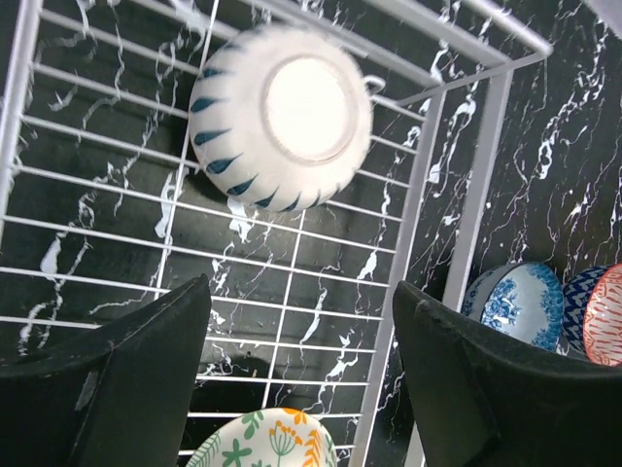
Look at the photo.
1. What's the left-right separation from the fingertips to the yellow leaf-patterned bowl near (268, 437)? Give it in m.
Left by 0.021 m.
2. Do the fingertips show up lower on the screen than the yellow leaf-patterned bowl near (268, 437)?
No.
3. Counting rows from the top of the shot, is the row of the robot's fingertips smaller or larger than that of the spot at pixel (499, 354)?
Smaller.
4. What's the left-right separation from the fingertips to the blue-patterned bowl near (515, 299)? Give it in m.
Right by 0.223 m.
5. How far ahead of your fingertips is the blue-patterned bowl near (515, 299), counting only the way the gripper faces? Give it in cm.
Roughly 12.5 cm.
